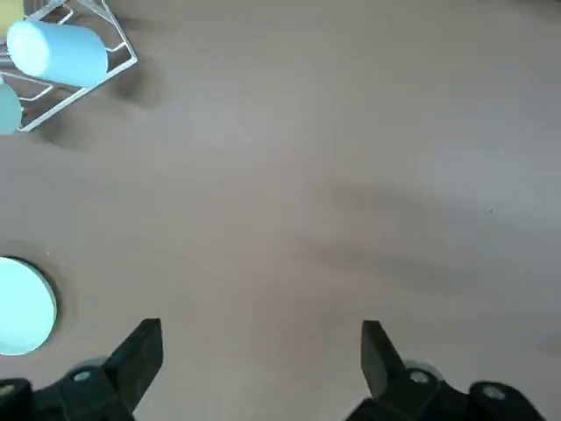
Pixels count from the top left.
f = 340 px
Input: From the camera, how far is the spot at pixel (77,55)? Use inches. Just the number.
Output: 16.4
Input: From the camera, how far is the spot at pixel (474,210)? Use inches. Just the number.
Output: 20.9
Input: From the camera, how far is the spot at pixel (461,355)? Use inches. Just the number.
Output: 22.5
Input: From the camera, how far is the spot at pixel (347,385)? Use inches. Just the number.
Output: 23.5
